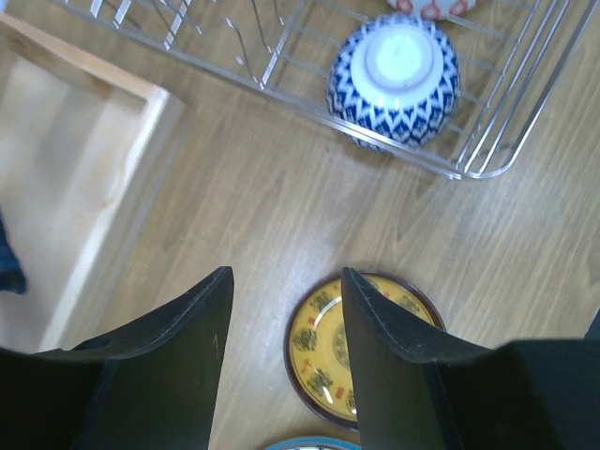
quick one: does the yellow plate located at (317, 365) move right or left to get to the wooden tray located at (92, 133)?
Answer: left
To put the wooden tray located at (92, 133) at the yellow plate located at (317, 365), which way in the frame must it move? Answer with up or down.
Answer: down
